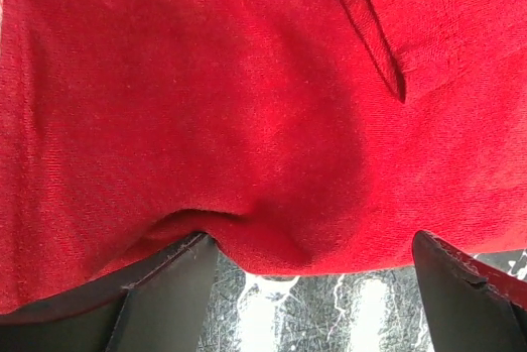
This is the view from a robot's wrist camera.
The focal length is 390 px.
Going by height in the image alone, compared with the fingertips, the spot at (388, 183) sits higher.
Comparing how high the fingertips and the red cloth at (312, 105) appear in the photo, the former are lower.
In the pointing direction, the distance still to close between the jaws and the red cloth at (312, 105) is 3.2 cm.
